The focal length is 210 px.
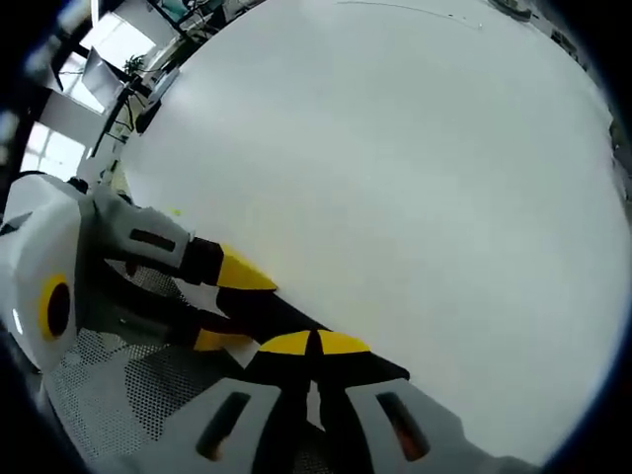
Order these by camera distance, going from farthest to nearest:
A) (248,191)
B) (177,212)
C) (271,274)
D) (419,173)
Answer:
(177,212)
(248,191)
(271,274)
(419,173)

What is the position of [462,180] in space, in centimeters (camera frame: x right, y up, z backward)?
(10.8, 4.2, -11.9)

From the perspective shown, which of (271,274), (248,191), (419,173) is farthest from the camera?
(248,191)

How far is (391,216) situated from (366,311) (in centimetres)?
6.5

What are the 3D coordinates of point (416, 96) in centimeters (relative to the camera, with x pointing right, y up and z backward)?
(9.2, 12.9, -14.0)

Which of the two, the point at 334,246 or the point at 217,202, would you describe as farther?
the point at 217,202

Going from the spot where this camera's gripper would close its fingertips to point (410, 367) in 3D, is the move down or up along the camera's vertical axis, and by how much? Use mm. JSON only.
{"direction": "down", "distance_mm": 32}

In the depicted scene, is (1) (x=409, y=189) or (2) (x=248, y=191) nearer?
(1) (x=409, y=189)

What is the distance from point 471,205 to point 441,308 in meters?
0.074

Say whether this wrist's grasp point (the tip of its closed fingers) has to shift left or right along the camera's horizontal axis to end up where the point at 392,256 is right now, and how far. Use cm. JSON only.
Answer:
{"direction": "right", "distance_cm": 3.9}

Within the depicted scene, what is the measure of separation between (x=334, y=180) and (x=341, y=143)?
0.110ft

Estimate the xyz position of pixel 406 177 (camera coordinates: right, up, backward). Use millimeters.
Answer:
(65, 43, -134)

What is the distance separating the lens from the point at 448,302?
11.1 centimetres

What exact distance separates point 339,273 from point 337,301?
0.064ft

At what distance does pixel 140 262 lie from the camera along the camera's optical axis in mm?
78

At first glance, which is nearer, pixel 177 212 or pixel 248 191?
pixel 248 191

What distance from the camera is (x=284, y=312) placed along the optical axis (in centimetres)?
13.4

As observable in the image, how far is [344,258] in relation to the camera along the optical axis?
0.138 meters

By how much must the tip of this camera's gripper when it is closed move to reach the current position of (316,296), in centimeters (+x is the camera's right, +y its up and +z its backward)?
(-1.0, 1.5, -1.2)

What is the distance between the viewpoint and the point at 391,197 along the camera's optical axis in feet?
0.443

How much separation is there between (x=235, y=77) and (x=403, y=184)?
29.8 cm

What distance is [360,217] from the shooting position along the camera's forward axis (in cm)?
13.9

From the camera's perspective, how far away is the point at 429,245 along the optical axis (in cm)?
12.2

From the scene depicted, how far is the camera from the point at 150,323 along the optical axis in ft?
0.278

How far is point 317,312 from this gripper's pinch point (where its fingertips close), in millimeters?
14

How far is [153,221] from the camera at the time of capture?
0.259 ft

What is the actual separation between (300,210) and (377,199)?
0.057 meters
